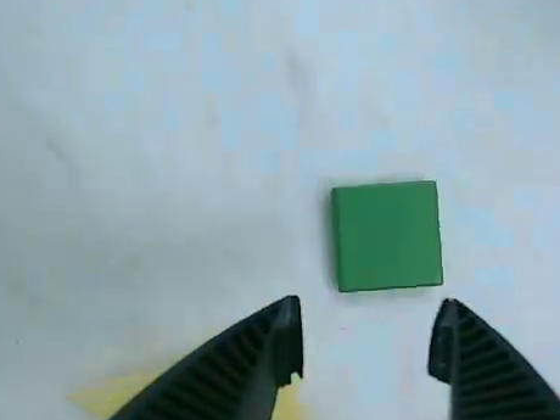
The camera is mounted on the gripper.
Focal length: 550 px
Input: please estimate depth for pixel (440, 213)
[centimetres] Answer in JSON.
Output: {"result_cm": 18.5}
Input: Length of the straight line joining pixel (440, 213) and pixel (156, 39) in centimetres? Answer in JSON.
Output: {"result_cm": 11.3}
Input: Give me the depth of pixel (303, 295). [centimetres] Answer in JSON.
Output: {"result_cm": 18.7}
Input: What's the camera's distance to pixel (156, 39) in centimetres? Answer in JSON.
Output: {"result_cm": 19.4}
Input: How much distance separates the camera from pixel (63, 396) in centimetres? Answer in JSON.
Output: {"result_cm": 19.1}
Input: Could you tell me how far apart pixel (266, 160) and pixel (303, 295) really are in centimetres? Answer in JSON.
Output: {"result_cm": 4.8}
